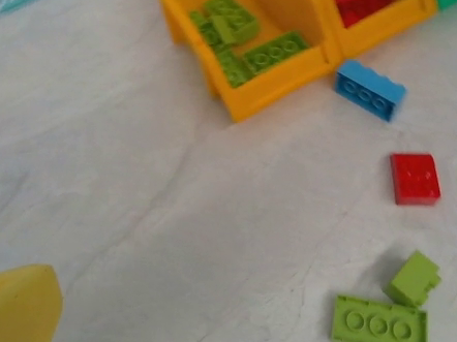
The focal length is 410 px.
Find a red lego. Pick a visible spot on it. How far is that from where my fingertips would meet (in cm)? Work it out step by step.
Where the fingertips would meet: pixel (262, 286), depth: about 9.3 cm
Red lego: pixel (413, 169), depth: about 33.3 cm
Ahead = object depth - fingertip depth = 33.3 - 9.3 = 24.0 cm
Right of the fingertips: about 12.6 cm
Down from the fingertips: about -0.4 cm
Total distance = sqrt(ahead^2 + right^2 + down^2) = sqrt(24.0^2 + 12.6^2 + (-0.4)^2) = 27.1 cm
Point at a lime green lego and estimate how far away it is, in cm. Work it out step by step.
Location: (371, 324)
Edge pixels: (334, 317), (426, 335)
Apparent size = sqrt((426 - 334)^2 + (335 - 317)^2) = 94 px
True size: about 6.3 cm
Depth = focal length * true size / apparent size = 410 * 6.3 / 94 = 27.5 cm
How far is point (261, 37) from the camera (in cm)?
44.7
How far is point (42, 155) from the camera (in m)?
0.390
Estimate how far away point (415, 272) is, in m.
0.279
